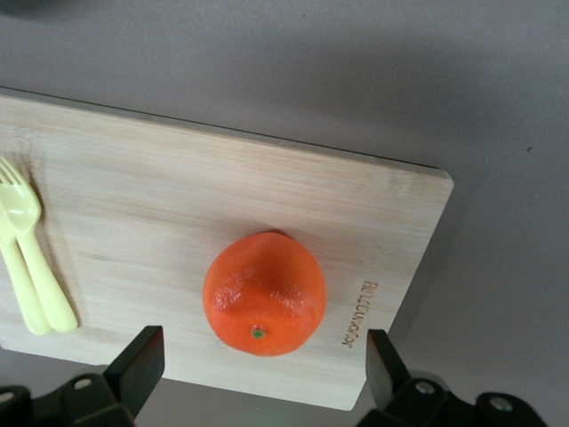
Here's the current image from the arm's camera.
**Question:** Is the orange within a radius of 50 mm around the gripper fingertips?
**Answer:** yes

